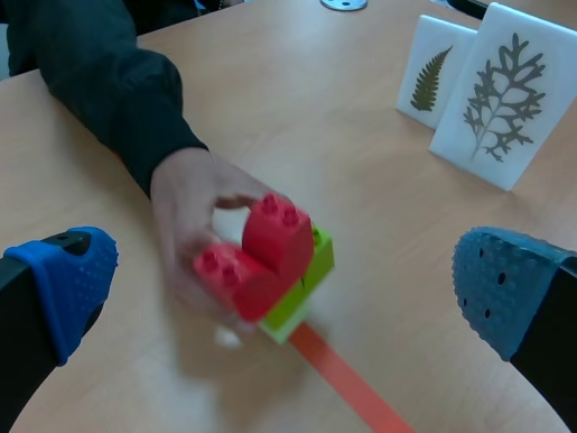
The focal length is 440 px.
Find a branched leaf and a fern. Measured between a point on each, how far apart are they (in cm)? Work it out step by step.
Branched leaf: at (506, 98), depth ~ 37.3 cm
Fern: at (431, 79), depth ~ 45.3 cm
Offset in the image plane ~ 5.3 cm
Depth offset = 45.3 - 37.3 = 8.0 cm
Total distance = sqrt(offset in the image plane**2 + depth offset**2) = sqrt(5.3**2 + 8.0**2) = 9.6 cm
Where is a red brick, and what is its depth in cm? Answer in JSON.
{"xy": [262, 255], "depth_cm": 23.6}
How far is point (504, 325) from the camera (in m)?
0.09
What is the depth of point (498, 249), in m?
0.09
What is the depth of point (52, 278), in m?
0.09
